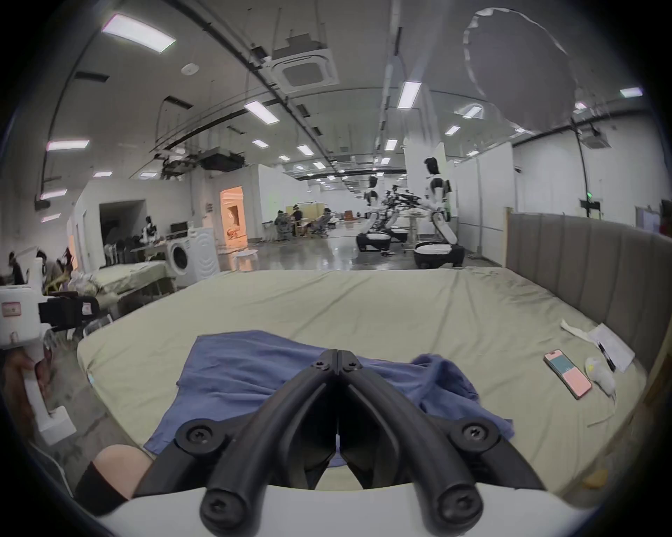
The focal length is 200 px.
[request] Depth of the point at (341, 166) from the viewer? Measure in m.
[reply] Estimated at 8.313 m.
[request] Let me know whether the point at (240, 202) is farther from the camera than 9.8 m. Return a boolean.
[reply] false
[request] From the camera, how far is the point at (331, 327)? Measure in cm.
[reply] Its depth is about 56.1 cm.
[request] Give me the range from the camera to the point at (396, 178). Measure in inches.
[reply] 308.8 in.
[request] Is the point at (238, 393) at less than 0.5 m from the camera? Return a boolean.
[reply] true
